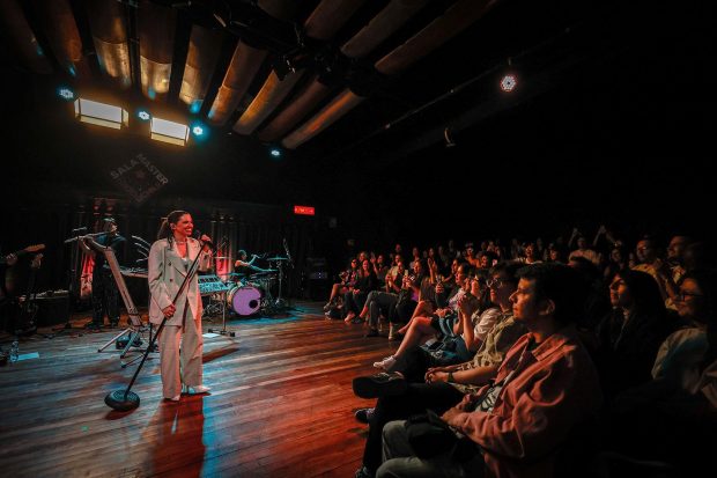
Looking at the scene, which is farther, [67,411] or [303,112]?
[303,112]

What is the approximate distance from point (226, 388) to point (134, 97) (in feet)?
21.7

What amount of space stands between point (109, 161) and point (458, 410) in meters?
8.90

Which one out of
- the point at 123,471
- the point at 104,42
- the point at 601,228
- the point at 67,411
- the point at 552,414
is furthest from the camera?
the point at 601,228

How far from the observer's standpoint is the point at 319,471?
6.38ft

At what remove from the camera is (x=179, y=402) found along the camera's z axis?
2.84 m

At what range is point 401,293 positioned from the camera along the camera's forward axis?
19.2 ft

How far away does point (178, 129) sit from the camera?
748cm

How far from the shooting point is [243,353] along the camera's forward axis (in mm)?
4355

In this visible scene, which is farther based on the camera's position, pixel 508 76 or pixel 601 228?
pixel 601 228

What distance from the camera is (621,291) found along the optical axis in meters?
2.04

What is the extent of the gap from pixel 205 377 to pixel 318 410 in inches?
57.8

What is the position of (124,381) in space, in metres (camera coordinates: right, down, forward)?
(-2.36, 1.43, 3.26)

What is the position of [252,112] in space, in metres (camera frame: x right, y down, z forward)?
(-2.21, -2.63, 6.76)

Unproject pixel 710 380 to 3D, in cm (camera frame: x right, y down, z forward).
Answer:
(154, 62, 141)

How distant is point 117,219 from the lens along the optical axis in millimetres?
7559

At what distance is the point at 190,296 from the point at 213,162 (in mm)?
6437

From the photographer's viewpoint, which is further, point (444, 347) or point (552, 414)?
point (444, 347)

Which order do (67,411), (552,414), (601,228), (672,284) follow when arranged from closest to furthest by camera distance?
(552,414) → (67,411) → (672,284) → (601,228)

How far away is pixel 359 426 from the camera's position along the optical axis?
2508 millimetres

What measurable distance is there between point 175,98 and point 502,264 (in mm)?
7514

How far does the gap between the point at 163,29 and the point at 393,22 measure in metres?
3.05

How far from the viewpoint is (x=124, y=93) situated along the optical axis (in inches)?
261
